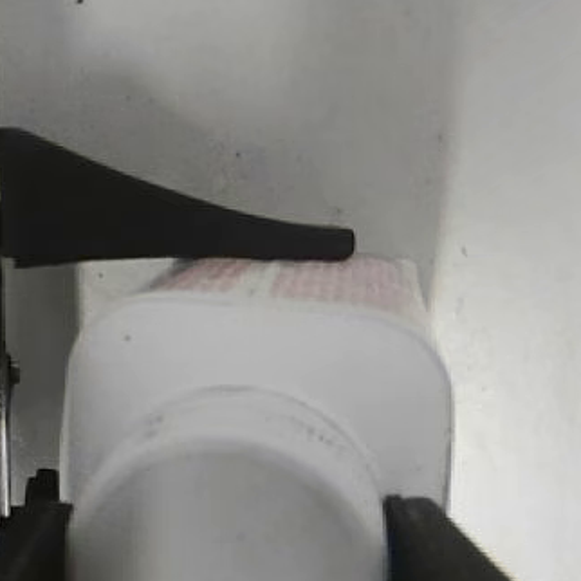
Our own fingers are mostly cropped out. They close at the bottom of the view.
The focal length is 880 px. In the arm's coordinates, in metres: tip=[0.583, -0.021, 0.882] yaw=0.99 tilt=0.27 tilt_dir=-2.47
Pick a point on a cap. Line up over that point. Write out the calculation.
Cap: at (228, 567)
Going straight down, the gripper lands at: (232, 567)
Offset right in the image ≈ 0.005 m
Offset up in the image ≈ 0.013 m
Image right, in the arm's axes = (cos(yaw), sin(yaw)) = (cos(0.99), sin(0.99)) = (0.549, 0.836)
Image up, in the arm's axes = (-sin(yaw), cos(yaw)) = (-0.836, 0.549)
Move = offset right * image right + offset up * image up = 0.005 * (0.549, 0.836) + 0.013 * (-0.836, 0.549) = (-0.008, 0.011) m
New position = tip + move = (0.583, -0.021) + (-0.008, 0.011) = (0.575, -0.010) m
Distance to move = sqrt((-0.008)^2 + 0.011^2) = 0.014 m
Lined up before the move (within 0.02 m)? 0.014 < 0.02, so yes
